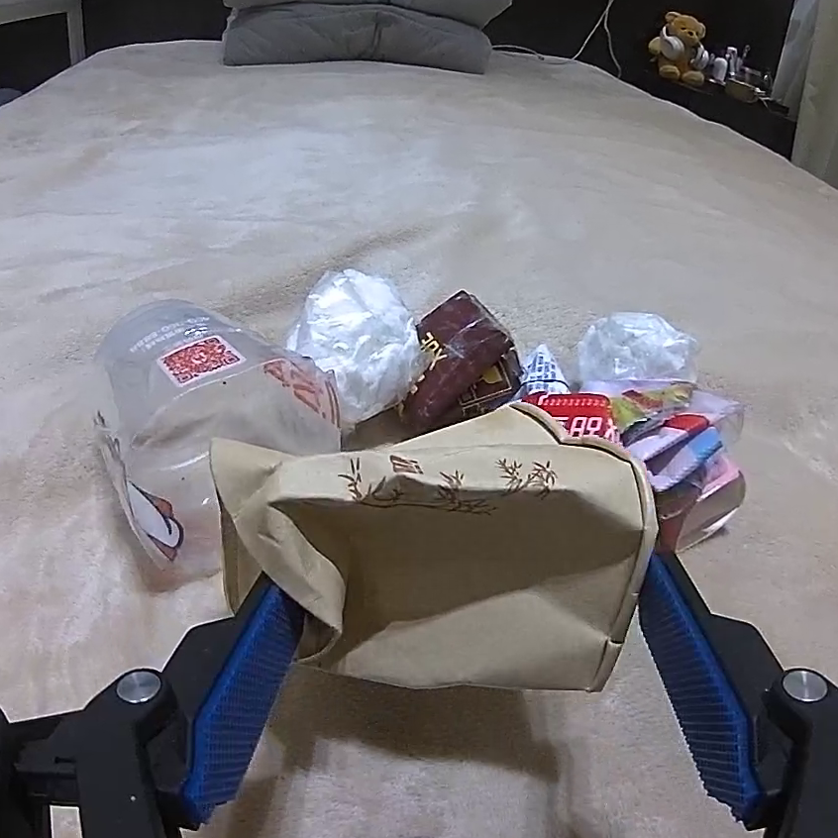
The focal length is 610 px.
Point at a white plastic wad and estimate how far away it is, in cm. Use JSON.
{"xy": [354, 339], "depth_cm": 21.4}
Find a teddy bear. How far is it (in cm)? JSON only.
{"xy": [676, 47], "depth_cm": 165.4}
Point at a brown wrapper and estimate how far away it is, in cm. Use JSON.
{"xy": [459, 358], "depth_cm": 23.3}
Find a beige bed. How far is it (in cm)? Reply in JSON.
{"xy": [472, 199], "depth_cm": 43.4}
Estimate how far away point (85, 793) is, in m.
0.05
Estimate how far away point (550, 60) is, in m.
1.51
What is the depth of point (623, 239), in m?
0.43
